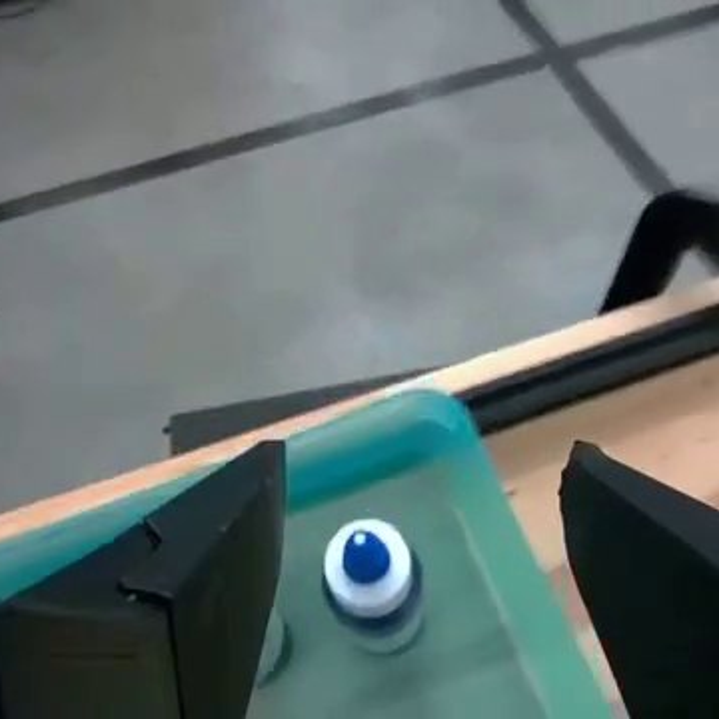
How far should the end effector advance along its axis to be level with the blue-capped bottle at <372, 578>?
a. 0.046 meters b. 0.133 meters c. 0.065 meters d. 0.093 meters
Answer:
c.
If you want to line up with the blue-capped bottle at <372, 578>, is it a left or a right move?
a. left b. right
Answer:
a.
